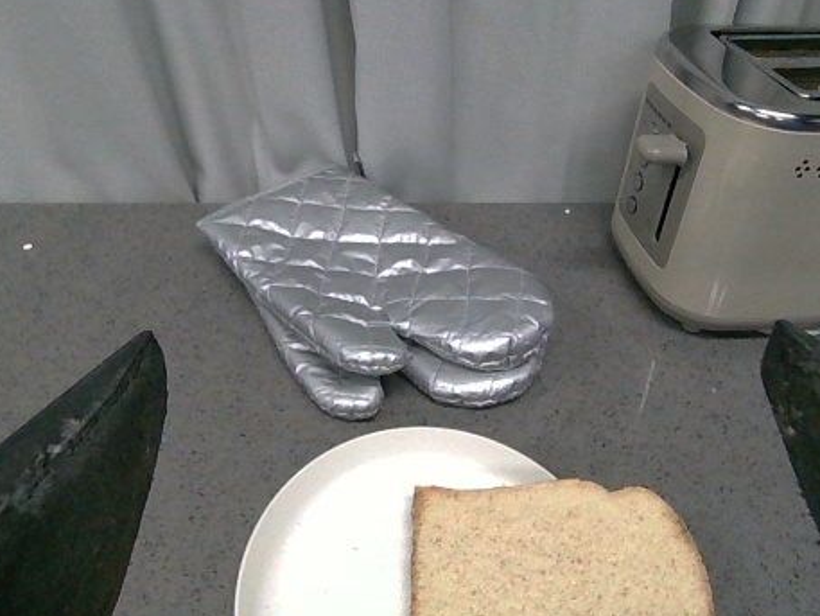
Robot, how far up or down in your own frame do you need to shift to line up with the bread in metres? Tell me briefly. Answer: The gripper's vertical error to the bread, expressed in its own frame, is 0.253m down.
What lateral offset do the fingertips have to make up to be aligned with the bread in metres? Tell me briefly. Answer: Measured left/right from the fingertips, the bread sits 0.080m right.
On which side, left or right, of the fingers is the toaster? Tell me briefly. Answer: To reach the toaster, the hand has to go right.
